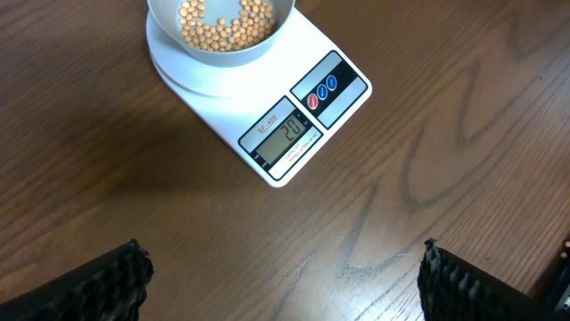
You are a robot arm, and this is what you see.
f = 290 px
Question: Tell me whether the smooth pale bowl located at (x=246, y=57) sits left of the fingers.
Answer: yes

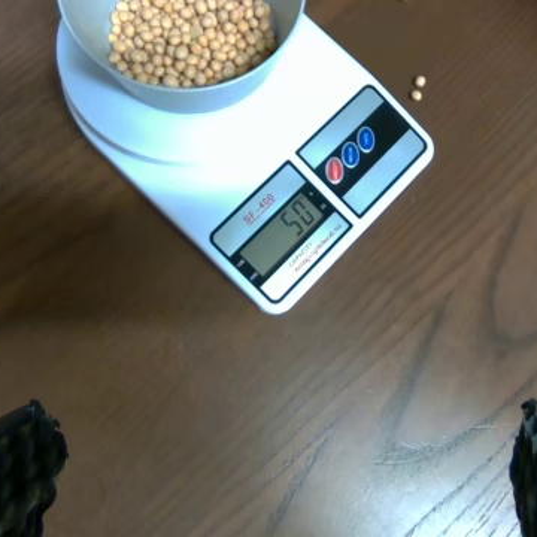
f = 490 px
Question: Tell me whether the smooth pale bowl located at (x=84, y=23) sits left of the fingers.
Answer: yes

